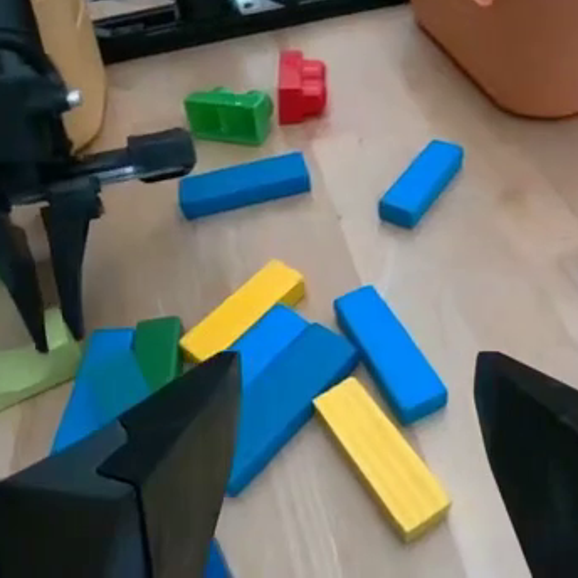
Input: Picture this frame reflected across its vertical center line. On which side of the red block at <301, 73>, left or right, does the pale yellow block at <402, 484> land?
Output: left
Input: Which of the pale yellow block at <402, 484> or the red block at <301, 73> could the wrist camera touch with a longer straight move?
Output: the red block
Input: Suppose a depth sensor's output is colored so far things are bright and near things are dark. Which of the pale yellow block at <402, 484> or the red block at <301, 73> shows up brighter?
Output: the red block
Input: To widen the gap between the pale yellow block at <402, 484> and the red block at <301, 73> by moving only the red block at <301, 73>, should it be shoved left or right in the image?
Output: left
